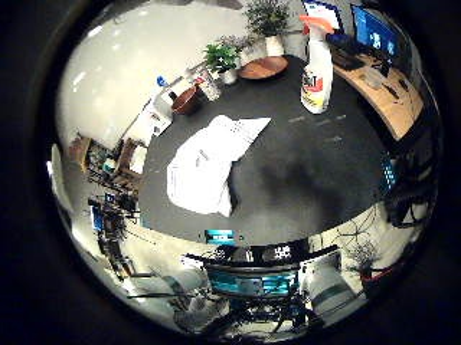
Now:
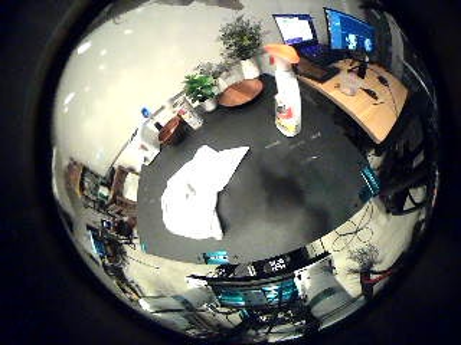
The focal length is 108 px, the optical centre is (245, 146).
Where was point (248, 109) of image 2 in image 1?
[270, 85]
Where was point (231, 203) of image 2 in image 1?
[244, 176]
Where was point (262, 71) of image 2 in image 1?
[286, 51]
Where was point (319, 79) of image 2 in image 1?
[343, 67]
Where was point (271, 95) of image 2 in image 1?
[295, 74]
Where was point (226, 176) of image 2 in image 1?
[244, 145]
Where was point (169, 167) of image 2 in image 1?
[180, 135]
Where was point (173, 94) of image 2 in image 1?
[192, 65]
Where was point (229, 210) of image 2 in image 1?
[242, 184]
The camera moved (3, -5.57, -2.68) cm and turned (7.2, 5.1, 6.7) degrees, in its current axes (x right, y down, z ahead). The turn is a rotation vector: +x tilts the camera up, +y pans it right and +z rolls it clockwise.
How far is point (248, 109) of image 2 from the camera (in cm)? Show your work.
Same point in image 1: (270, 85)
Lens distortion: too large to triangulate
Depth by eye ≈ 52.1 cm
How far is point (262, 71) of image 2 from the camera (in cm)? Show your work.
Same point in image 1: (286, 51)
Lens distortion: too large to triangulate
Depth by eye ≈ 71.7 cm
